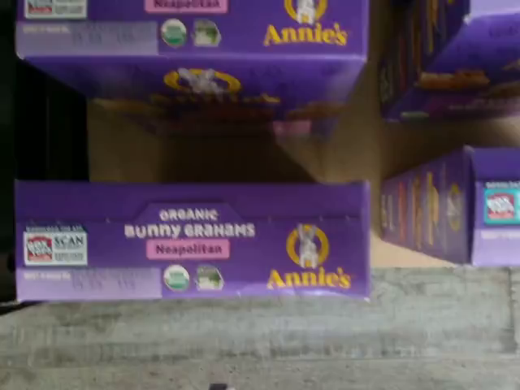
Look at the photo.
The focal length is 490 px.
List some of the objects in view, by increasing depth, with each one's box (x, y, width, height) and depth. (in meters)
1. purple snack box: [15, 182, 355, 119], 0.188 m
2. purple snack box: [381, 147, 139, 119], 0.189 m
3. purple snack box: [16, 0, 353, 133], 0.202 m
4. purple snack box: [379, 0, 141, 121], 0.237 m

